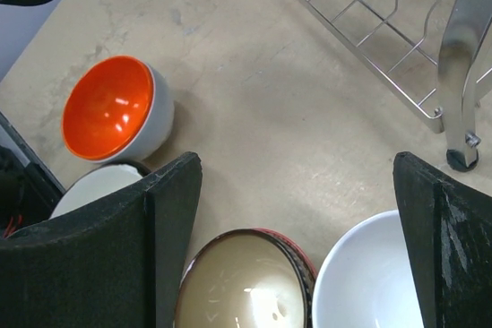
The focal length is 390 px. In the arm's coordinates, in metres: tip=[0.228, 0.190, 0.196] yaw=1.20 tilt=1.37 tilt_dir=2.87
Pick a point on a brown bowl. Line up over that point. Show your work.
Brown bowl: pixel (242, 288)
Going straight down, the gripper lands at: (372, 213)
Offset right in the picture ≈ -0.120 m
Offset up in the picture ≈ -0.038 m
Picture right, in the arm's axes = (cos(yaw), sin(yaw)) = (cos(1.20), sin(1.20)) = (0.362, 0.932)
Picture up, in the arm's axes = (-sin(yaw), cos(yaw)) = (-0.932, 0.362)
Move = offset right * picture right + offset up * picture up = -0.120 * (0.362, 0.932) + (-0.038) * (-0.932, 0.362) = (-0.008, -0.126) m
Target = tip + move = (0.228, 0.190) + (-0.008, -0.126) = (0.220, 0.064) m
Length of the move = sqrt((-0.008)^2 + (-0.126)^2) = 0.126 m
Already lined up (within 0.02 m)? 0.126 >= 0.02, so no
